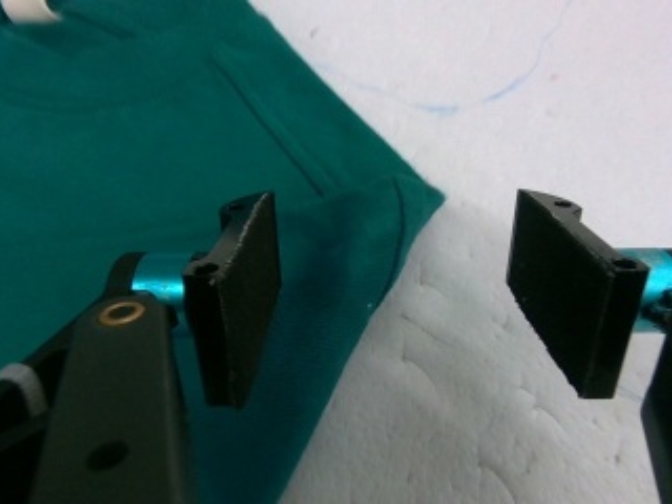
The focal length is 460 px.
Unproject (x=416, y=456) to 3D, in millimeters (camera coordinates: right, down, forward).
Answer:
(19, 49, 108)

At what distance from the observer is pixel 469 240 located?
130 mm

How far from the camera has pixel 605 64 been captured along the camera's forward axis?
15.3 cm

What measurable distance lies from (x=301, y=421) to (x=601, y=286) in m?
0.07

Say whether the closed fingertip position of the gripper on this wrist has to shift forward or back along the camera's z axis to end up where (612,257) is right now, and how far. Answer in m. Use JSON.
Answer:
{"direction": "back", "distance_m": 0.039}

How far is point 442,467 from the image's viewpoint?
0.350 feet

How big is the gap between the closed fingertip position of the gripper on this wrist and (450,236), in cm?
2.9

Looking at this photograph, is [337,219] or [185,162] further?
[185,162]

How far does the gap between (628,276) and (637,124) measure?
9.9 centimetres

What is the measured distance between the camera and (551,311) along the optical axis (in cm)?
8.8

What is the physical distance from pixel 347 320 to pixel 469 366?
0.114ft

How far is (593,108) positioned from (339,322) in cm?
11.3

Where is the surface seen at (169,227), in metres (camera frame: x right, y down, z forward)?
(-0.046, -0.007, 0.129)

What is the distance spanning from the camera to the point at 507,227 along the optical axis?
0.13 meters

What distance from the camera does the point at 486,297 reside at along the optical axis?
123 mm

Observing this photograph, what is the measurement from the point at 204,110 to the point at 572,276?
0.13m

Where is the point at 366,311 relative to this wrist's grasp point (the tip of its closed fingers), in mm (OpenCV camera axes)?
(-7, 8, 2)

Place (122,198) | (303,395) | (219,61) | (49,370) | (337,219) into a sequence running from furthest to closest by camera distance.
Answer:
(219,61)
(122,198)
(337,219)
(303,395)
(49,370)

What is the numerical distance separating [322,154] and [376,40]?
56 millimetres

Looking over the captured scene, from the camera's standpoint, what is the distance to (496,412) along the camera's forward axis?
0.362 ft

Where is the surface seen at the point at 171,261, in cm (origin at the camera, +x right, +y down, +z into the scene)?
(-3.0, 0.2, 8.5)

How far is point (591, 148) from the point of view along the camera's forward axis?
14.0 centimetres

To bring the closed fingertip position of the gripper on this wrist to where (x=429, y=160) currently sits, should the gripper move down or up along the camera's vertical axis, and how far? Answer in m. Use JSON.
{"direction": "up", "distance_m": 0.035}

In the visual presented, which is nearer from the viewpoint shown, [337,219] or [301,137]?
[337,219]

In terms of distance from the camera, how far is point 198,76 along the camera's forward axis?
16.3 centimetres

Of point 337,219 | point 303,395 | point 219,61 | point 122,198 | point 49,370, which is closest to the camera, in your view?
point 49,370
